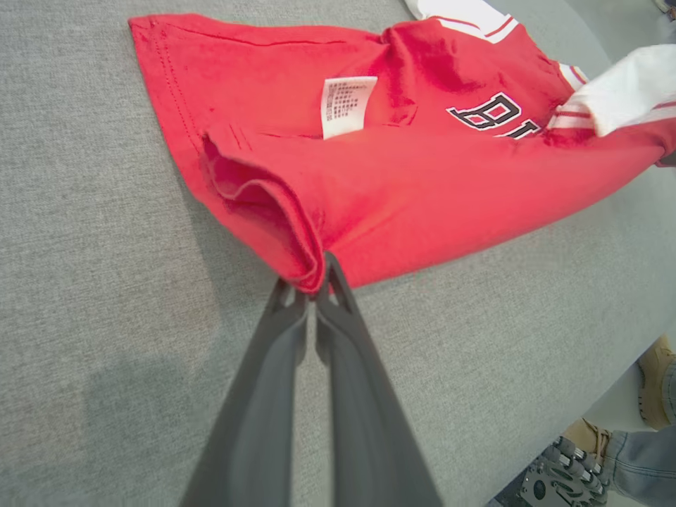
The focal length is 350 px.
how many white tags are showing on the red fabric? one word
One
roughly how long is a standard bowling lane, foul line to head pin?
60 feet, about 18 m
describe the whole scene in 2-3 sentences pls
A red garment with white trim and black-and-white lettering is spread over a grey textured surface, with its near corner held between two dark gripper fingers. A white printed tag sticks up from the fabric. At the lower right, past the edge of the surface, there are tan shoes and part of a leg in blue denim.
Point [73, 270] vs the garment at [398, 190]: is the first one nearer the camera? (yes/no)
Yes
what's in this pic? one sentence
A dark two-fingered gripper is pinching the edge of a red and white garment lying on a grey surface.
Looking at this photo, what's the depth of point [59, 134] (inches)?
5.9 inches
